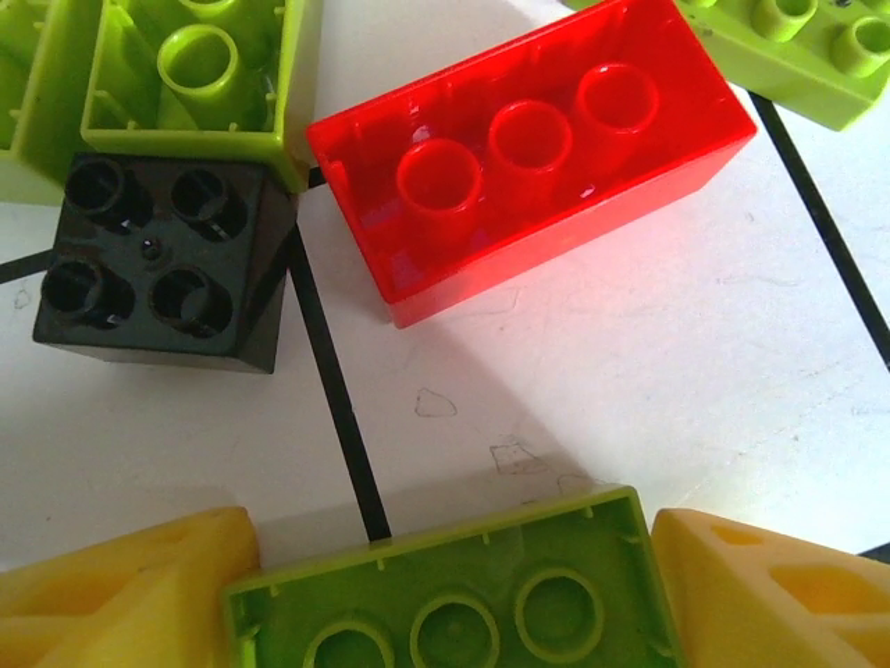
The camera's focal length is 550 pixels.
Were the black square brick @ (160,266) exchanged with an item placed at the very middle of the picture, in which direction, right or left, would the black square brick @ (160,266) be carried?
right

From the camera's view, which side of the black square brick @ (160,266) should you push, left or right, to slide it away from the lime green brick @ (445,618)?
right

